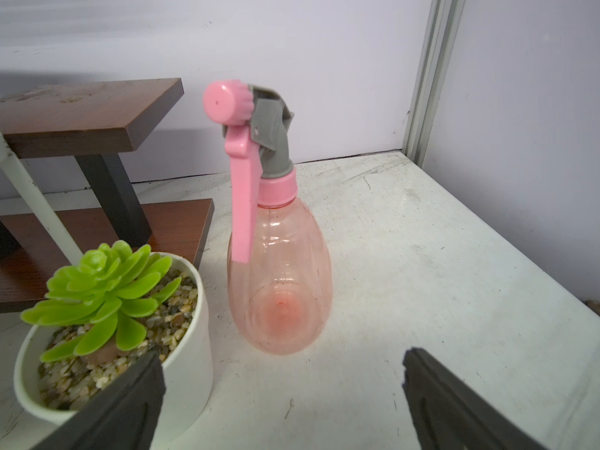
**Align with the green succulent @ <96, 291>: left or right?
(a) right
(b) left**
b

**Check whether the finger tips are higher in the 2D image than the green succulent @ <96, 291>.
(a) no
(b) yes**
a

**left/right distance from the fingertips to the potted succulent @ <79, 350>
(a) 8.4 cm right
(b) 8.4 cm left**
b

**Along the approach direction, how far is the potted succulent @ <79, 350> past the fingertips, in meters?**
0.008 m

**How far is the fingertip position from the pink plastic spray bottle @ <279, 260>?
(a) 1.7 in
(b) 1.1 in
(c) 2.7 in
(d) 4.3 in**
c

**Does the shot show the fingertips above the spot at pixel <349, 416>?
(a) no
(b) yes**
b

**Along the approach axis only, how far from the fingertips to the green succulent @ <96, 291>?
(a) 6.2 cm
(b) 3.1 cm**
b

